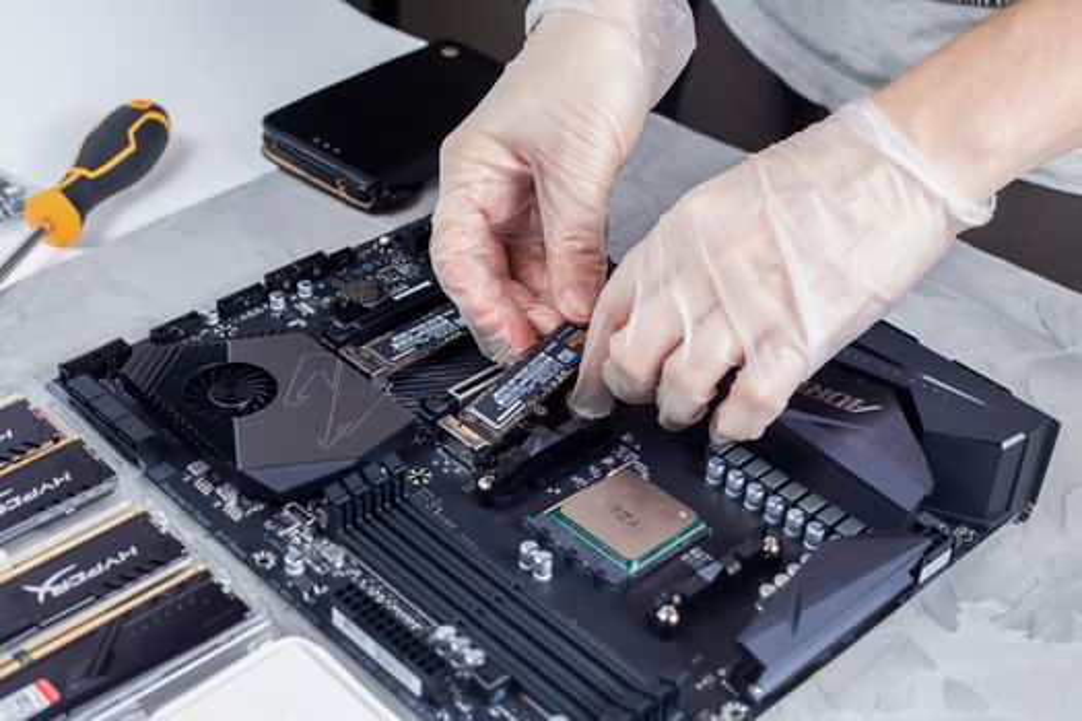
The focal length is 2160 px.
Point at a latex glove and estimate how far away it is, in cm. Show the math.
Pixel: (769, 272)
Edge pixels: (580, 413), (926, 161)
Apparent size = √((926 − 580)² + (413 − 161)²) = 428 px
Physical size ≈ 13.7 cm
Depth = focal length × physical size / apparent size = 2160 × 13.7 / 428 = 69.1 cm
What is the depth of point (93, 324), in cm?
80.3
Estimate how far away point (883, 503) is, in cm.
68.5
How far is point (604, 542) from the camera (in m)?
0.681
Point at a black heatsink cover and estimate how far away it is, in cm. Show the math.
Pixel: (268, 408)
Edge pixels: (122, 371), (409, 441)
Apparent size = √((409 − 122)² + (441 − 371)²) = 295 px
Physical size ≈ 9.8 cm
Depth = focal length × physical size / apparent size = 2160 × 9.8 / 295 = 71.8 cm
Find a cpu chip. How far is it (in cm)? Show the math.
Pixel: (627, 520)
Edge pixels: (549, 509), (701, 530)
Apparent size = √((701 − 549)² + (530 − 509)²) = 153 px
Physical size ≈ 4.9 cm
Depth = focal length × physical size / apparent size = 2160 × 4.9 / 153 = 69.2 cm
